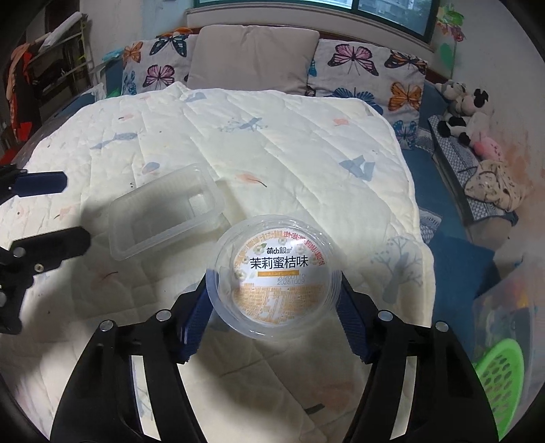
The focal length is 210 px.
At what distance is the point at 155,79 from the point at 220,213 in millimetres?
1084

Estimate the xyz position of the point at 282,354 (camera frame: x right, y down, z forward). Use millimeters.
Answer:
(5, 80, 106)

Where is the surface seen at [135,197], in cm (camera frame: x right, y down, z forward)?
(-13.3, -2.2, 16.9)

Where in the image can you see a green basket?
[500,381]

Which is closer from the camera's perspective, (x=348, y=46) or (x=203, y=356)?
(x=203, y=356)

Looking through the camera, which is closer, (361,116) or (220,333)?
(220,333)

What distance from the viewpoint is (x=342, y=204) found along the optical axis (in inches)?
6.99

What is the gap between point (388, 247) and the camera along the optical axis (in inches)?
6.03

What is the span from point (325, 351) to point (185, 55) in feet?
3.895

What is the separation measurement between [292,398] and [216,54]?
3.596ft

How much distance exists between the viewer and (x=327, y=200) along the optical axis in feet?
0.589

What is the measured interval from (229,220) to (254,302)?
76 mm

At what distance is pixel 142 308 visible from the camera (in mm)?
114

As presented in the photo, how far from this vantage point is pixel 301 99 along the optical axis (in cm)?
31.0

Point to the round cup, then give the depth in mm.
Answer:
(275, 282), 106 mm

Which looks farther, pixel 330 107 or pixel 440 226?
pixel 440 226

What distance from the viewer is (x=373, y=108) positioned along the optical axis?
30.8cm

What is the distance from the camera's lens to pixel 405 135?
0.792 meters

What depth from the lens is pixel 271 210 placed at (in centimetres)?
16.8
